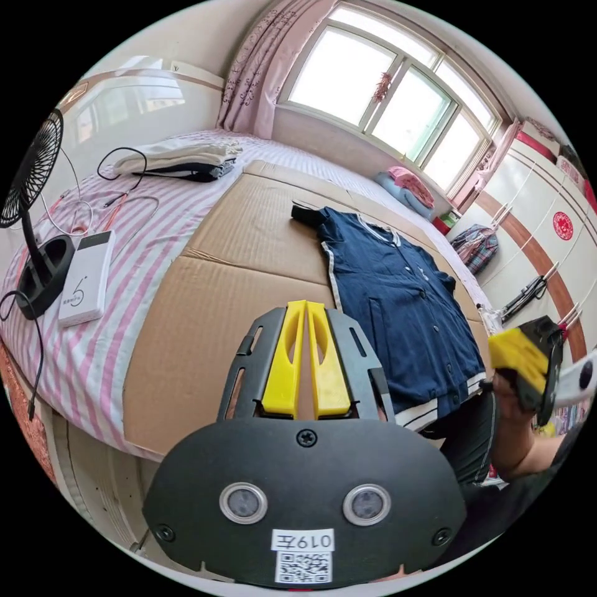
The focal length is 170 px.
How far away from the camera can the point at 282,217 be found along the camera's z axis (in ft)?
1.59

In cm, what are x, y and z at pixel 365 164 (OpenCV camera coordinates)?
(89.6, -191.1, 188.3)

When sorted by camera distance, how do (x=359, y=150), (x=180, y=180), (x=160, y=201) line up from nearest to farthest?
(x=160, y=201) < (x=180, y=180) < (x=359, y=150)

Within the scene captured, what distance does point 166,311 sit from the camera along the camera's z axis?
0.730 ft

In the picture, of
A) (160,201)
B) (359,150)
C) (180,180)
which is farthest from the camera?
(359,150)

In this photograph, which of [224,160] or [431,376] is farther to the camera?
[224,160]

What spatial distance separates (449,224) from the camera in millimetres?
2256

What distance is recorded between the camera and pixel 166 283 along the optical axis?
0.24m

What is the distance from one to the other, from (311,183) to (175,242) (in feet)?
2.50

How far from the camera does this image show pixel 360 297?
377 mm

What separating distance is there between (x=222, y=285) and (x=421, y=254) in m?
0.94

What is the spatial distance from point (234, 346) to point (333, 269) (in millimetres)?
276

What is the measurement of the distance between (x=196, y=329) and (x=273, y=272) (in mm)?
183

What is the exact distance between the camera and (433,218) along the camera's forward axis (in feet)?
8.06

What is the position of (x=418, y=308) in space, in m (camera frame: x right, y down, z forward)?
(0.353, 0.017, 0.457)

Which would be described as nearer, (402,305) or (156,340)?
(156,340)

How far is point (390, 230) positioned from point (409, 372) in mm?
735

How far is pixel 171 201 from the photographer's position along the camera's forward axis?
1.265ft

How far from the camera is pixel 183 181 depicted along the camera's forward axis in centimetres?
47.1

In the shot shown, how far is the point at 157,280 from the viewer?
253 mm

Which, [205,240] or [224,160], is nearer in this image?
[205,240]

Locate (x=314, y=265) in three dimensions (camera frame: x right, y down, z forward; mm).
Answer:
(32, -85, 401)

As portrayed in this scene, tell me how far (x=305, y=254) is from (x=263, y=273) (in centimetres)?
13.0
